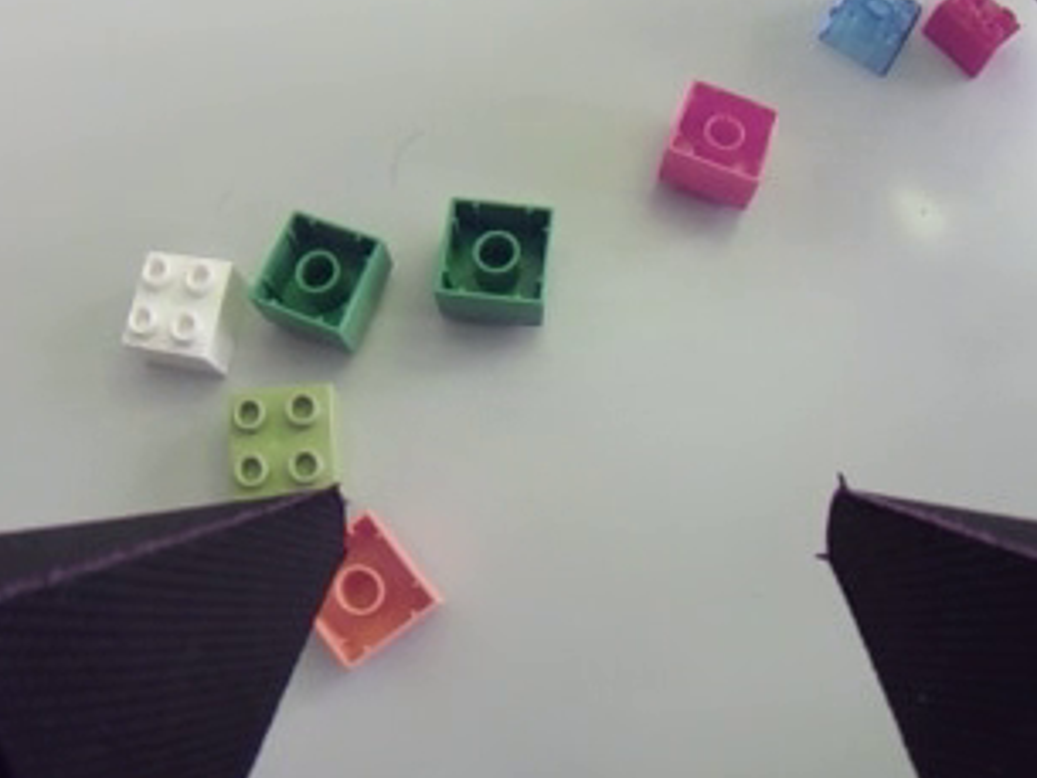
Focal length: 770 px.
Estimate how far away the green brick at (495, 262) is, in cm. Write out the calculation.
Actual size ≈ 3.2 cm
Endpoints: (441, 258), (546, 266)
Size in the image = √((546 - 441)² + (266 - 258)²) = 105 px
Distance = focal length × actual size / size in the image = 770 × 3.2 / 105 = 23.5 cm
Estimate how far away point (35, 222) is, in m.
0.239
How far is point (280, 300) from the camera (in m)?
0.224
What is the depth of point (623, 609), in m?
0.208
